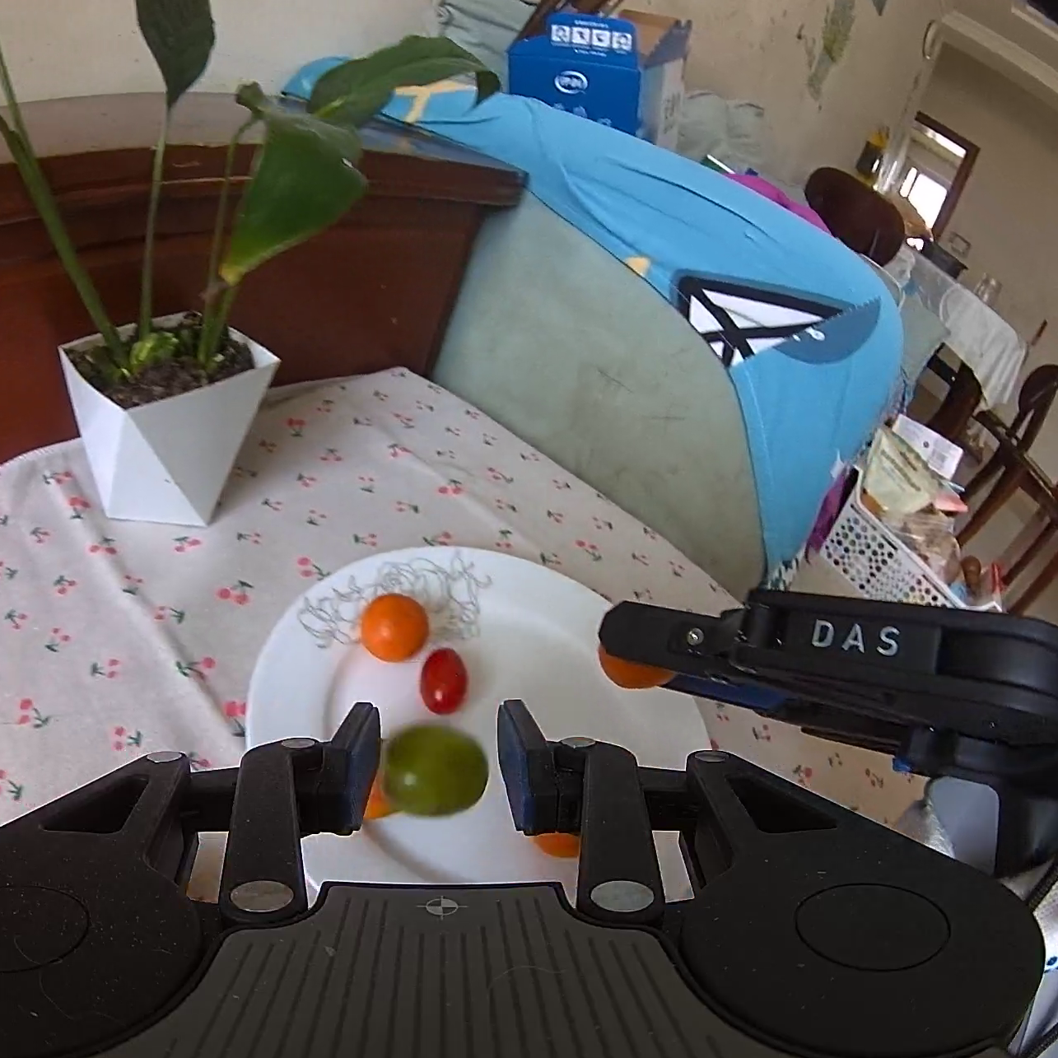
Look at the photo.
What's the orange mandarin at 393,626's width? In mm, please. 30 millimetres
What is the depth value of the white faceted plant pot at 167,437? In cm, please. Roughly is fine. 25 centimetres
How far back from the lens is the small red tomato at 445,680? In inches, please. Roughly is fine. 10 inches
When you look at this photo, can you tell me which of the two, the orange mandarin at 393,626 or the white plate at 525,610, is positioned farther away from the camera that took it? the white plate
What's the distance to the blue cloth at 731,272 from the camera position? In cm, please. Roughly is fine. 33 centimetres
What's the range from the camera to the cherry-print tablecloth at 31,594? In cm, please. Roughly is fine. 24 centimetres
